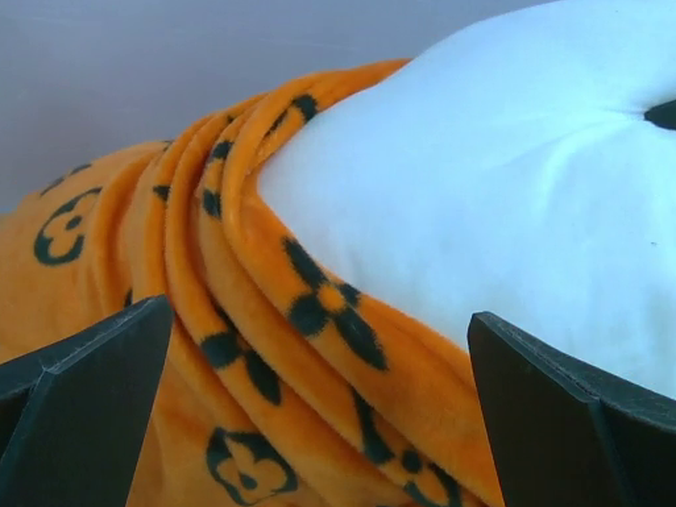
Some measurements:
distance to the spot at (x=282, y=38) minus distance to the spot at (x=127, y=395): 48.4 cm
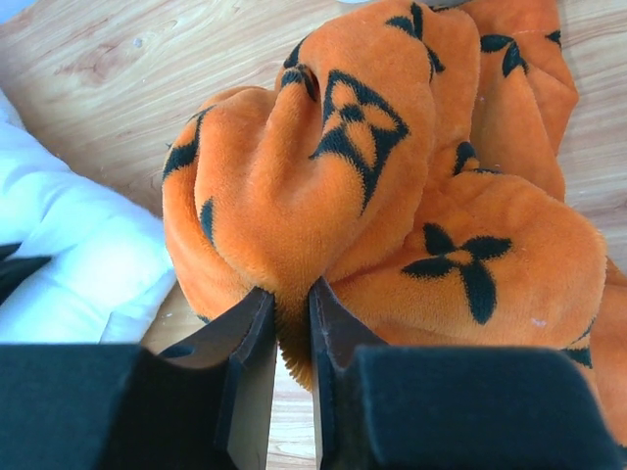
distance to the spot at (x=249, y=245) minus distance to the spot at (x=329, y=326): 3.4 cm
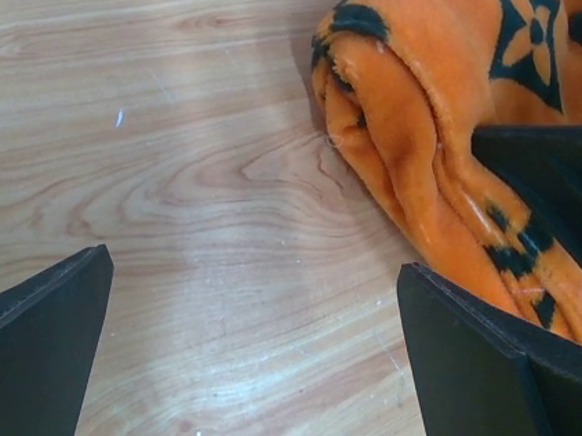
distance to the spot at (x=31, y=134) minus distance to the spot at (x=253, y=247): -4.2 cm
